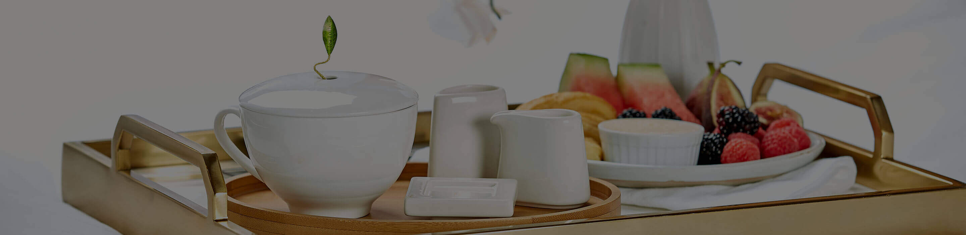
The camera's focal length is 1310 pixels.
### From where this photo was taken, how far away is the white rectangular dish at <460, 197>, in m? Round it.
0.73 meters.

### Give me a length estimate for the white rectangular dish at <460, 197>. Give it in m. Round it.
0.06 meters.

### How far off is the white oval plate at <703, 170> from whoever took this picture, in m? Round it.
0.87 meters.

